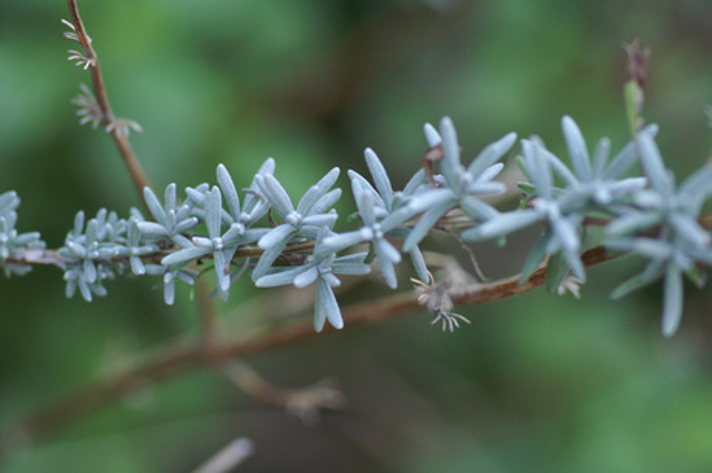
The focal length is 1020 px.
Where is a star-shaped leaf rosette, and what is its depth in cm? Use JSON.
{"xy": [564, 200], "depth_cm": 14.8}
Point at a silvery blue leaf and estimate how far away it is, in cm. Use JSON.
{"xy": [672, 300], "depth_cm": 14.3}
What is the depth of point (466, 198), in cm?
15.7
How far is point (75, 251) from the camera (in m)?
0.180
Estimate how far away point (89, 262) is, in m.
0.182
